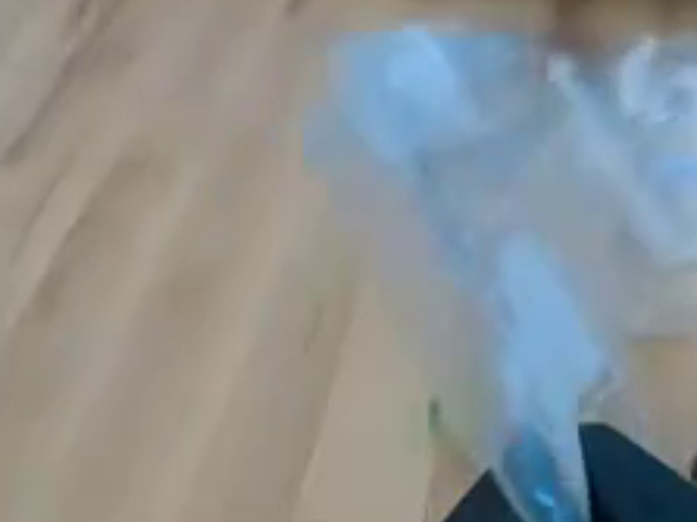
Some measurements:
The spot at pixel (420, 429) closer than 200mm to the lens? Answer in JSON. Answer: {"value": false}
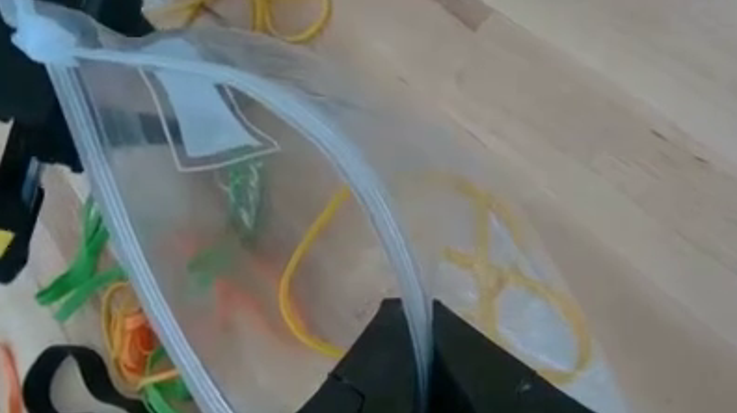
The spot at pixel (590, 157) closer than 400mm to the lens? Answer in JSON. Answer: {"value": true}
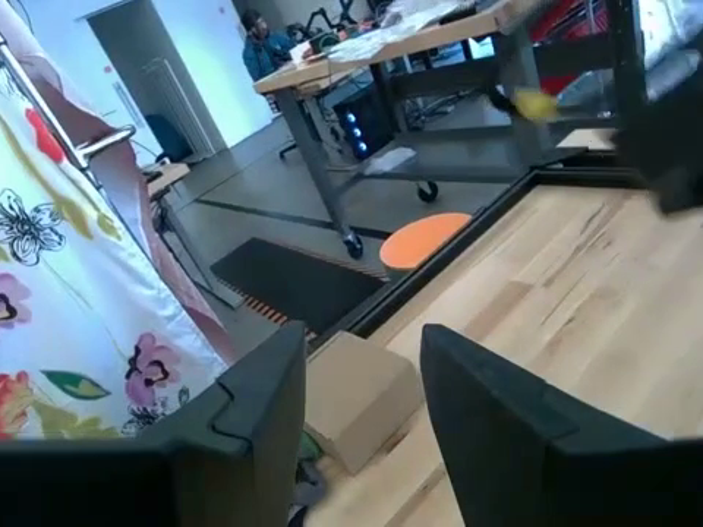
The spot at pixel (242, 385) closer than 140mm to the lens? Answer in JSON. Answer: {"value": true}
